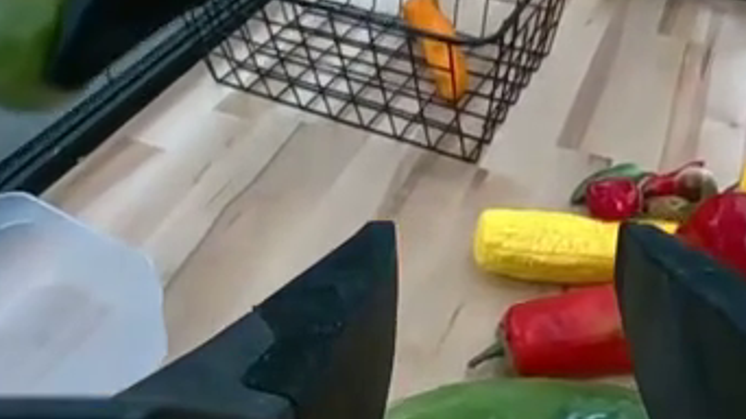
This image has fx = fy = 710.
<question>Two claims: the long red pepper located at <561, 339> is to the left of the green lime, or the long red pepper located at <561, 339> is to the right of the green lime, from the camera's view. Which direction appears in the false claim: left or right?
(a) right
(b) left</question>
<answer>b</answer>
<question>To slide the long red pepper located at <561, 339> toward the green lime, which way do I push it, right or left, from the camera's view?
(a) left
(b) right</question>
<answer>a</answer>
<question>Trimming the image upward from its lower edge, which of the green lime or the long red pepper located at <561, 339> is the first to be trimmed off?
(a) the long red pepper
(b) the green lime</question>
<answer>a</answer>
